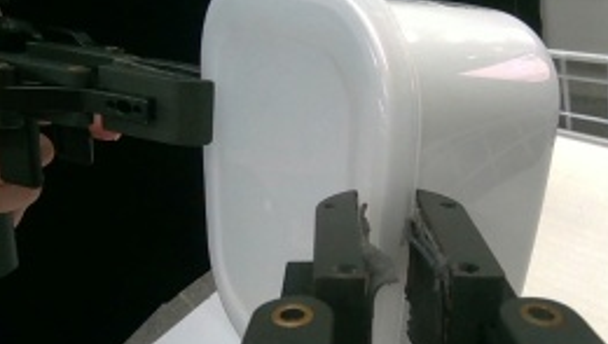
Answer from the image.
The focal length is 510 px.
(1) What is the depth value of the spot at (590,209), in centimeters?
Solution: 47.7 cm
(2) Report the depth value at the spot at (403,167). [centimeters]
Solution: 11.0 cm
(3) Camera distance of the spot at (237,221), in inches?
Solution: 7.7 in
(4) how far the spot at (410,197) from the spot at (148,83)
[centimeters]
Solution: 10.9 cm
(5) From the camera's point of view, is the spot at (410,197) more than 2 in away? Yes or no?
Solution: Yes
